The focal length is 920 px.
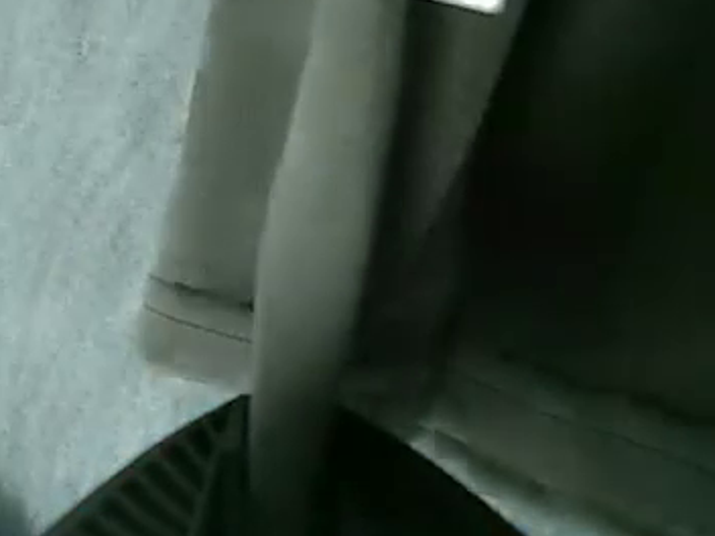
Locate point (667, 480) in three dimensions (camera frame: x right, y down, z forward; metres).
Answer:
(0.042, 0.029, 0.129)

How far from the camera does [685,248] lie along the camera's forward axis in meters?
0.13

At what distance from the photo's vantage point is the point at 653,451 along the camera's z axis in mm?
130

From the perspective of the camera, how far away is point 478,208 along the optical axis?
0.14m

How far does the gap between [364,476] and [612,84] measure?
6.4 centimetres

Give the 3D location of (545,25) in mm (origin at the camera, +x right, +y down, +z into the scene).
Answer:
(27, -36, 136)

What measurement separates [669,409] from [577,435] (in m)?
0.01

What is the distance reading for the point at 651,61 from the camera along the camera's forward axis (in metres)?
0.13

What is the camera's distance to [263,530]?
122 mm

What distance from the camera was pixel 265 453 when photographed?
12.0cm

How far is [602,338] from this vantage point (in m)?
0.13

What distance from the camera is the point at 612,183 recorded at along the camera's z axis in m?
0.13

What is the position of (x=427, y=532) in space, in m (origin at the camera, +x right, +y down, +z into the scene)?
(0.008, 0.030, 0.105)

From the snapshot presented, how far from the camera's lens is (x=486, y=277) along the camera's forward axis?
13.9 cm
